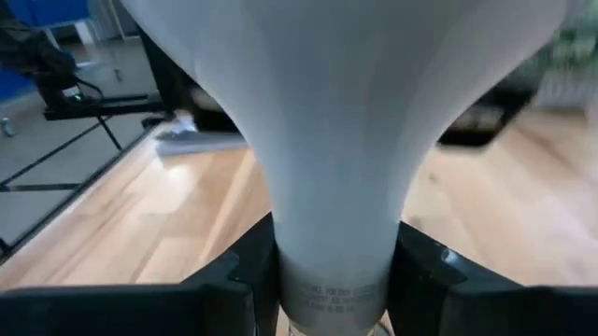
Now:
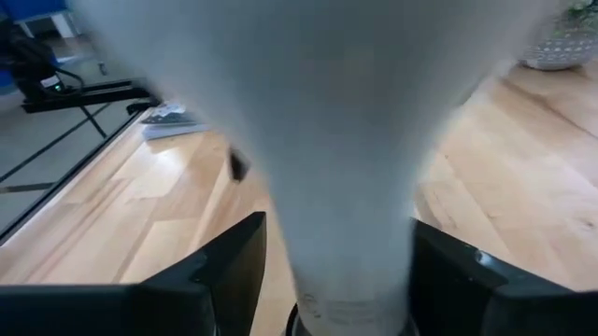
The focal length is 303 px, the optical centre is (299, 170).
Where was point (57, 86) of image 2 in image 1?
[77, 96]
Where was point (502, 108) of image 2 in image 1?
[503, 146]
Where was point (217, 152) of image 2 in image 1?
[225, 172]
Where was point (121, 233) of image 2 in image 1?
[130, 248]
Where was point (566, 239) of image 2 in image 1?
[557, 284]
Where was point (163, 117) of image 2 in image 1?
[176, 134]
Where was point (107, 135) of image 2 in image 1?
[122, 148]
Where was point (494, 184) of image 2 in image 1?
[491, 223]
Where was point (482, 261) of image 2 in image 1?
on the gripper
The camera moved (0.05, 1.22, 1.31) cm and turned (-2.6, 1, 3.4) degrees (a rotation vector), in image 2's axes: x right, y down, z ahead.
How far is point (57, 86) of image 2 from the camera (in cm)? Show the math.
In image 1: (77, 96)
Lens distortion: small
With the camera's turn undone = (77, 96) rotated by (2.6, -1, -3.4) degrees = (62, 94)
Disparity in y = 94 - 86 = 8 px, too small to triangulate
Depth: about 58.8 cm
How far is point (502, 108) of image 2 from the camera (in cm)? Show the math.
In image 1: (503, 146)
Lens distortion: small
With the camera's turn undone = (503, 146) rotated by (2.6, -1, -3.4) degrees = (494, 121)
Disparity in y = 121 - 108 = 13 px
Pixels from centre = 121 - 170 = -49 px
Depth = (focal length * move down - pixels from centre * move ahead) / disparity = (303 * 1.22 - (-49) * 1.31) / 13 = (369.66 - (-64.19)) / 13 = 433.85 / 13 = 33.4 cm
